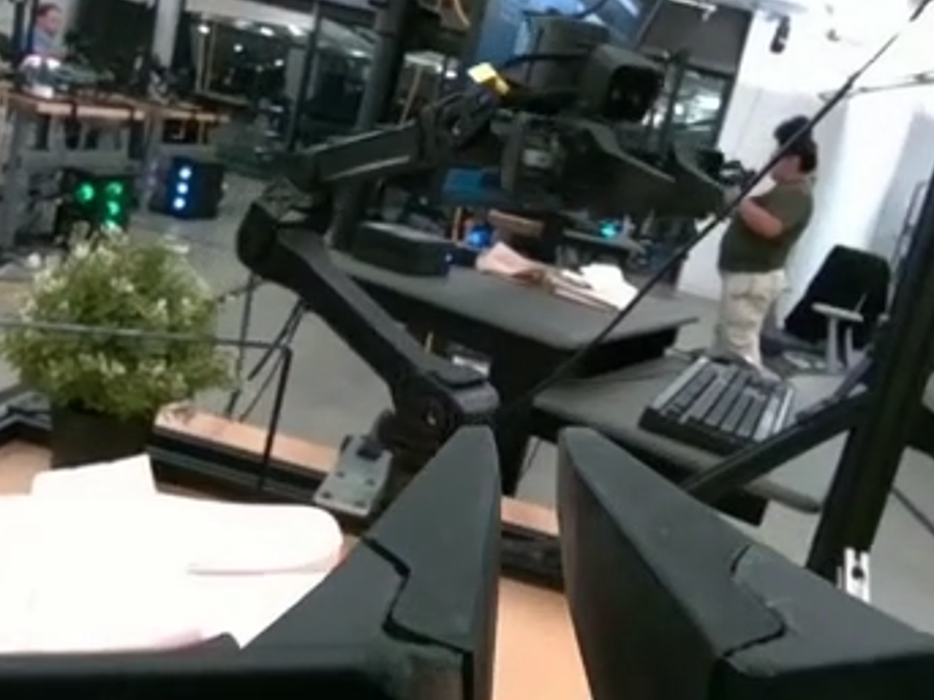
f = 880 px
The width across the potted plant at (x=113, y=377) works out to 14.9 cm.
